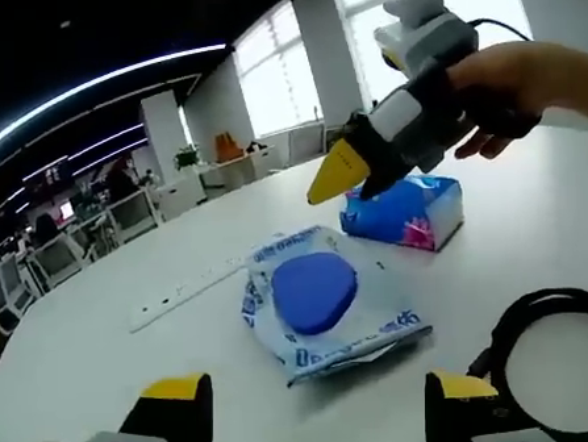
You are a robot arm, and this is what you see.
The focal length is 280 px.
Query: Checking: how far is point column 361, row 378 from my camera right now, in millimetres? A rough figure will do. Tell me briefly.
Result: Roughly 159 mm from the viewpoint.
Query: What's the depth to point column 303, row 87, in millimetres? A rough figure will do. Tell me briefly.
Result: 3319 mm from the camera.
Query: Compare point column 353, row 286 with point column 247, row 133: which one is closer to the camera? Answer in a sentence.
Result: Point column 353, row 286 is closer to the camera.
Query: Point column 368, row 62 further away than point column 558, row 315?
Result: yes
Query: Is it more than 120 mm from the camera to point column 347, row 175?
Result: yes
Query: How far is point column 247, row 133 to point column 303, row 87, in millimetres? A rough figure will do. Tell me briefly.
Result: About 1333 mm, straight-line.
